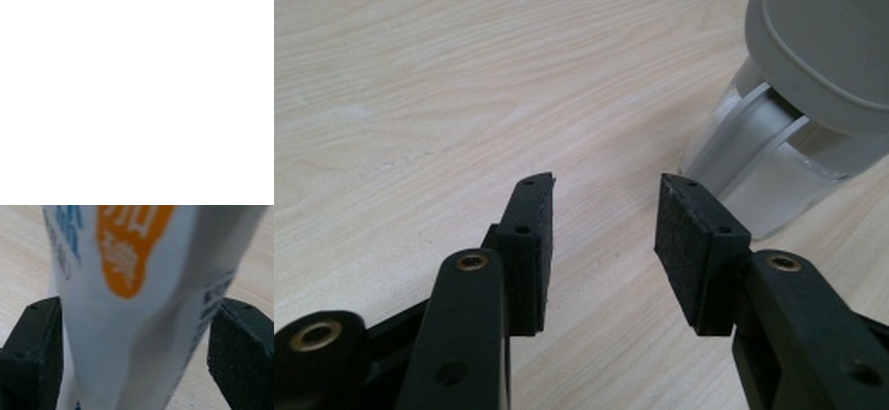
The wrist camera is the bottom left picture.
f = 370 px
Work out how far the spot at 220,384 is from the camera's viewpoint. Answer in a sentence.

That's 9.7 centimetres.

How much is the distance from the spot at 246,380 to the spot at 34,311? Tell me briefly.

roughly 5.1 centimetres

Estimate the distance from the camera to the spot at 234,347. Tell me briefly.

Around 8.9 centimetres.

